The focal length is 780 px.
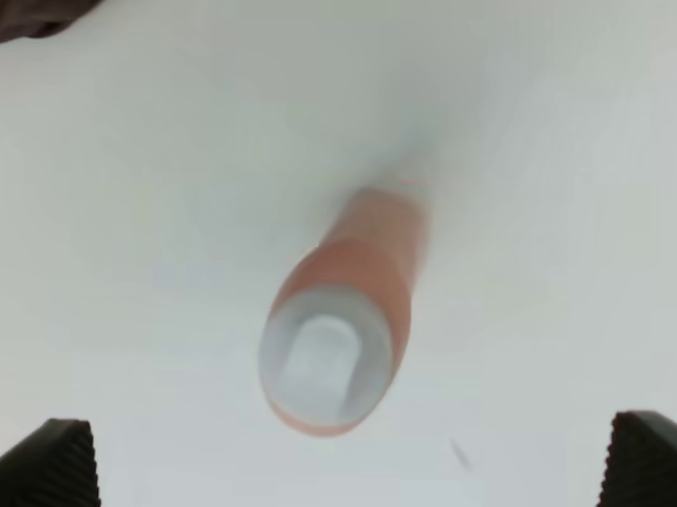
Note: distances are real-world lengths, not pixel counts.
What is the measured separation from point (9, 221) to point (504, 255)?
0.543 ft

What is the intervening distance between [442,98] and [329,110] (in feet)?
0.113

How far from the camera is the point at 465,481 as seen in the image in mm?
254

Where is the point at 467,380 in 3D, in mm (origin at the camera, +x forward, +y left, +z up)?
(249, -40, -40)

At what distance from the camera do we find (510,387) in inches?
9.72

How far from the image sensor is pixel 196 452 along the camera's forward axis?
10.61 inches

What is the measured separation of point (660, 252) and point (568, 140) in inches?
1.66

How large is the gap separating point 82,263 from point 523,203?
146 mm

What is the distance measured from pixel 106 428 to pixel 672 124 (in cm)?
20.6

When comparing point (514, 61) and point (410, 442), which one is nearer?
point (514, 61)

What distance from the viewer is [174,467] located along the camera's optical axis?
0.272m

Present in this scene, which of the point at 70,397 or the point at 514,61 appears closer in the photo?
the point at 514,61

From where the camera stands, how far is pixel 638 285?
236mm

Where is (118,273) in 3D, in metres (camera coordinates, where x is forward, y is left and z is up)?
(0.264, 0.074, -0.007)

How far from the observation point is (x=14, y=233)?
0.269 metres

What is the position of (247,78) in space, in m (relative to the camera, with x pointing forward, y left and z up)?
(0.246, 0.028, 0.055)

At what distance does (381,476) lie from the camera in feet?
0.850

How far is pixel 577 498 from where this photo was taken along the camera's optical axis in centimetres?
24.9

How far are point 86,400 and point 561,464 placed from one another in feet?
0.523

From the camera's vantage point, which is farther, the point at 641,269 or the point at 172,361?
the point at 172,361

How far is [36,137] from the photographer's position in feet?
0.858
